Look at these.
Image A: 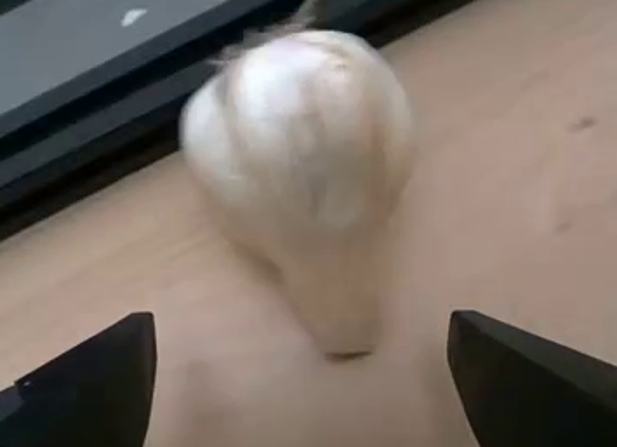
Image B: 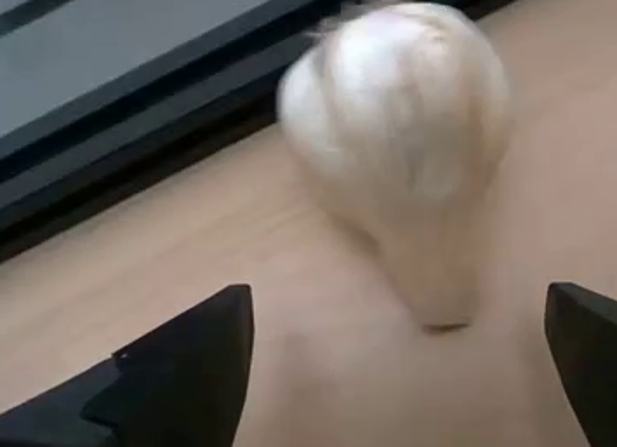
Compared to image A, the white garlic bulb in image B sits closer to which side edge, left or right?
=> right
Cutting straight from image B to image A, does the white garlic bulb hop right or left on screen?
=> left
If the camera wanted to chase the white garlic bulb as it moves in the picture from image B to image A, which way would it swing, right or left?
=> left
